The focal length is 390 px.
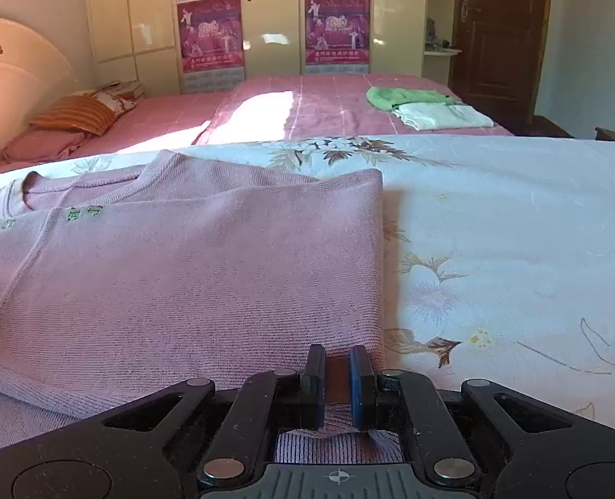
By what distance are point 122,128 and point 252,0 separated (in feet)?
3.627

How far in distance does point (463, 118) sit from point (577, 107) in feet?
6.412

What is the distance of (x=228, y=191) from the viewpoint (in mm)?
270

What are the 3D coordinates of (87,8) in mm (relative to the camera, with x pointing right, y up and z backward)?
(-1377, 1474, -1788)

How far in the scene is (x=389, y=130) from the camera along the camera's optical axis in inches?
41.17

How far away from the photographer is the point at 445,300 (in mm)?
179

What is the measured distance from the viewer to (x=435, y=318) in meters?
0.171

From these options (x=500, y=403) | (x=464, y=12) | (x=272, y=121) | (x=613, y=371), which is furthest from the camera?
(x=464, y=12)

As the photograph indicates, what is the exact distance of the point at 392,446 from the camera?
11.3 cm

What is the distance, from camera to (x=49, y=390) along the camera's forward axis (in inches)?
5.73

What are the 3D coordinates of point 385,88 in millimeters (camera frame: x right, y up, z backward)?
(284, 609, -1370)

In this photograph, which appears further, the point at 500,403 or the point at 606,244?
the point at 606,244

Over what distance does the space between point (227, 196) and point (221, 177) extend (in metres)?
0.033

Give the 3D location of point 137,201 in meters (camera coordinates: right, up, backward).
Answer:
(-0.126, 0.036, -0.272)

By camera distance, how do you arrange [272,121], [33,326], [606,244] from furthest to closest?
[272,121], [606,244], [33,326]

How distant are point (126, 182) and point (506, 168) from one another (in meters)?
0.314

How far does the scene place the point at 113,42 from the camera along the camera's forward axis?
1953 mm

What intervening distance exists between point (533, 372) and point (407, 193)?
15.1 cm

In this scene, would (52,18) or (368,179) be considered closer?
(368,179)

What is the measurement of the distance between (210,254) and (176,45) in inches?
90.57

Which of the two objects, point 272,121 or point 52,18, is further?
point 52,18

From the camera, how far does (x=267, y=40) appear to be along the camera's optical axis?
6.724 feet

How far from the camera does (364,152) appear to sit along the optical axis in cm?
31.4
